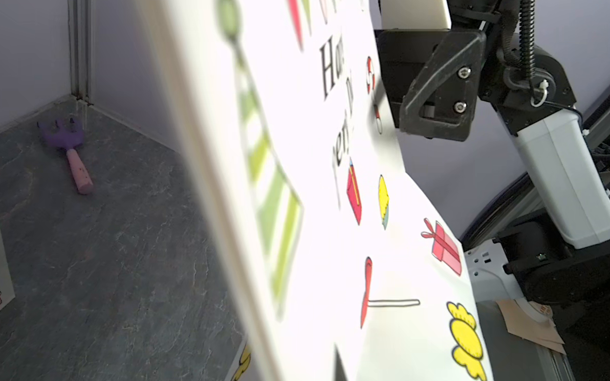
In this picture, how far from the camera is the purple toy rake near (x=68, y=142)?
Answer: Roughly 0.682 m.
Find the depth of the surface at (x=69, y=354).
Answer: Looks like 0.479 m.
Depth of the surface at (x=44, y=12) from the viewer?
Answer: The surface at (x=44, y=12) sits about 0.657 m away.
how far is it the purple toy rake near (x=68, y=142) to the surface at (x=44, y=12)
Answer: About 0.247 m, straight-line.
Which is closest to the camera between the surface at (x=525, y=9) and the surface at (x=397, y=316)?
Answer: The surface at (x=397, y=316) sits closer.
